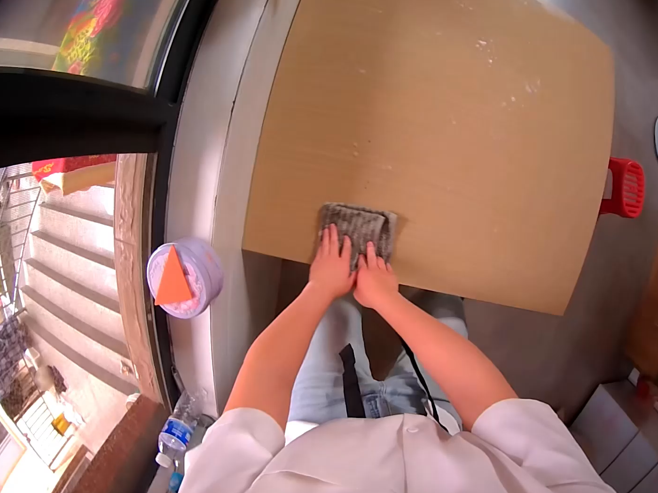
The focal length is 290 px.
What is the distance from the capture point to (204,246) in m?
0.464

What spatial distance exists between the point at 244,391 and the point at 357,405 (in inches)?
7.36

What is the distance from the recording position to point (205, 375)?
56.4 centimetres

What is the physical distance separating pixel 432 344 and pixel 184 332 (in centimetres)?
49.5

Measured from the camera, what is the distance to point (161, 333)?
0.525 m

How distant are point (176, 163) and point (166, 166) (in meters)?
0.020

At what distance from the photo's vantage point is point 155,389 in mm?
620

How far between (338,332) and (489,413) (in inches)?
15.55

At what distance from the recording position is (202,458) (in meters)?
0.181

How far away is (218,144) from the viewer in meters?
0.440

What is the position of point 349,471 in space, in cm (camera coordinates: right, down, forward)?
(1.3, 17.9, 18.0)

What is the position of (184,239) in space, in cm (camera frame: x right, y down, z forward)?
(-26.3, -1.5, 47.8)

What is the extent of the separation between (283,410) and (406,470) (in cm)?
15.3

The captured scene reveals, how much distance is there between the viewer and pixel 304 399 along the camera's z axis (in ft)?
1.501

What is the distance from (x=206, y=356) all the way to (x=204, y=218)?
0.297 metres

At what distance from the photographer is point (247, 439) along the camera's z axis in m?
0.204

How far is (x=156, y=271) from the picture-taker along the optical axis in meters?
0.439

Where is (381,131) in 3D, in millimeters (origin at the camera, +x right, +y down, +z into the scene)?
(104, -239, 556)
